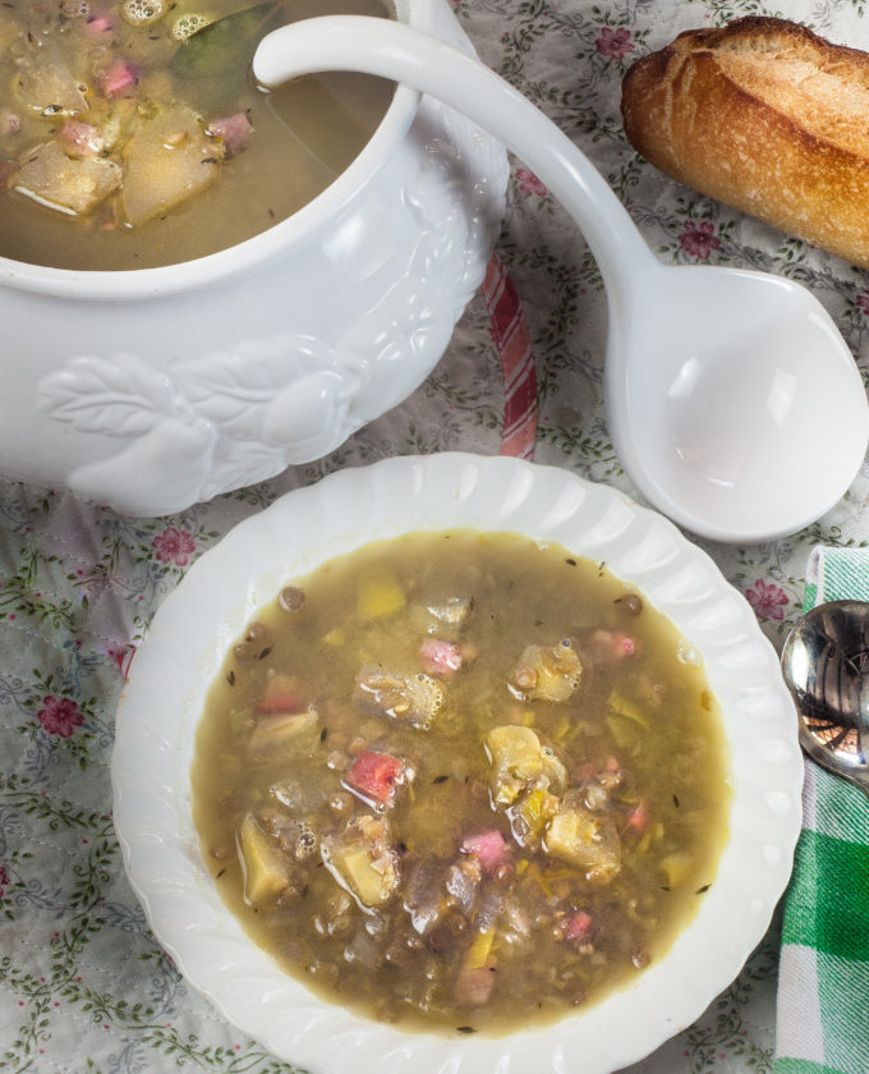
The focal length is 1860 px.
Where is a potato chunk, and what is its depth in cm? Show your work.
Location: (168, 164)
Edges: (128, 223), (197, 118)
Apparent span = sqrt((197 - 128)**2 + (223 - 118)**2) = 126 px
Physical span ~ 3.7 cm
Depth = focal length * physical span / apparent span = 1860 * 3.7 / 126 = 54.6 cm
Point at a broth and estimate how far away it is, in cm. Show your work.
Location: (460, 780)
Edges: (196, 761), (729, 799)
Apparent span = sqrt((729 - 196)**2 + (799 - 761)**2) = 534 px
Physical span ~ 18.0 cm
Depth = focal length * physical span / apparent span = 1860 * 18.0 / 534 = 62.7 cm
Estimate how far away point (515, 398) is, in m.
0.69
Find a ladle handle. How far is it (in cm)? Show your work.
Location: (479, 108)
Edges: (303, 19), (656, 261)
Apparent span = sqrt((656 - 303)**2 + (261 - 19)**2) = 428 px
Physical span ~ 12.6 cm
Depth = focal length * physical span / apparent span = 1860 * 12.6 / 428 = 54.8 cm
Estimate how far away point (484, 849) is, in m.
0.61
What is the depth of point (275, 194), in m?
0.55
